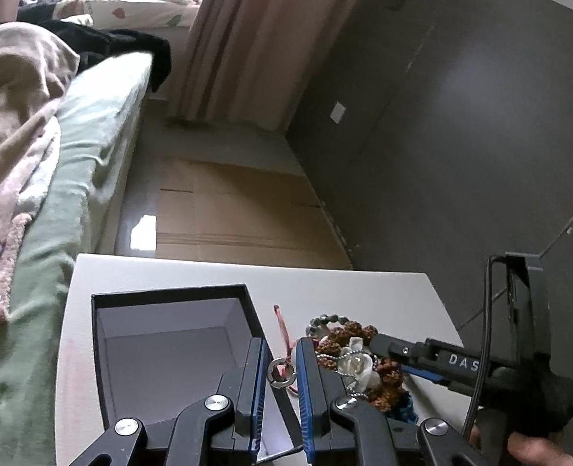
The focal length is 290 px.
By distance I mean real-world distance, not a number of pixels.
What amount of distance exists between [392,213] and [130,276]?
2.824ft

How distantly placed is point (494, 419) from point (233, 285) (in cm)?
19.9

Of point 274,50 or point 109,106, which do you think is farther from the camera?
point 274,50

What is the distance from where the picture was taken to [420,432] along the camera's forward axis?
0.185ft

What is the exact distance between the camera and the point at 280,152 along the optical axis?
1548 mm

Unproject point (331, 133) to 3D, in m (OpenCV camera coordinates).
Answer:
(0.206, -0.459, 1.288)

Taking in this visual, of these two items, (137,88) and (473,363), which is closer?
(473,363)

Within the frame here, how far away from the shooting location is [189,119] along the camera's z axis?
4.530 feet

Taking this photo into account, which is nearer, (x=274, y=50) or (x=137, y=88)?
(x=137, y=88)

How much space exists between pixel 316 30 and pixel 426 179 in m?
0.968

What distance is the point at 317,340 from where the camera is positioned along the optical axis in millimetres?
238

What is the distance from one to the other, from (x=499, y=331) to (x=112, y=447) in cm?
75.5

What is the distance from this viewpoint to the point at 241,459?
0.057 metres

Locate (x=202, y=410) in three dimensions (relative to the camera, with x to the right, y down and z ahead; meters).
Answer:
(-0.023, 0.048, 0.068)

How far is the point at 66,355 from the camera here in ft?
0.505

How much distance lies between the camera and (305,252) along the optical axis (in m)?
1.040

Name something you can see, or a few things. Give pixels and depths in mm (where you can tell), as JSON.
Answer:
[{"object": "open black box", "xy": [251, 316], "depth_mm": 184}, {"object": "dark wall", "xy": [491, 154], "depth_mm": 611}, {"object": "red cord", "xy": [283, 326]}, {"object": "small silver ring", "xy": [280, 374]}]

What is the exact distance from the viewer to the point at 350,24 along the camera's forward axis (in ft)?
3.847
